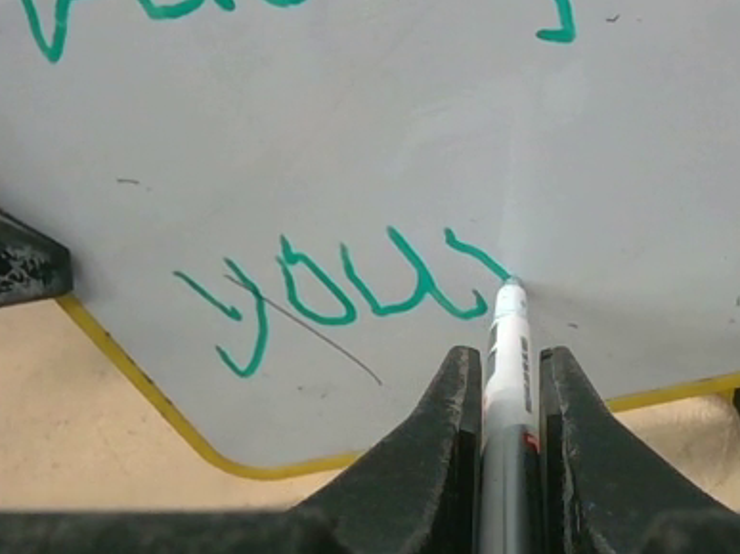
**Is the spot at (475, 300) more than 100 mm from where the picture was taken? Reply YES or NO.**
YES.

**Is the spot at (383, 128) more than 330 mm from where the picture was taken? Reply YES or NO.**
NO.

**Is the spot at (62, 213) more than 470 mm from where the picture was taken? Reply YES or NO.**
NO.

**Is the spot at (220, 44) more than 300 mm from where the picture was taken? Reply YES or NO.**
NO.

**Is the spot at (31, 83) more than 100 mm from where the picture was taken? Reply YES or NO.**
YES.

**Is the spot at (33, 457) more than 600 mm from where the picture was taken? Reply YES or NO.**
NO.

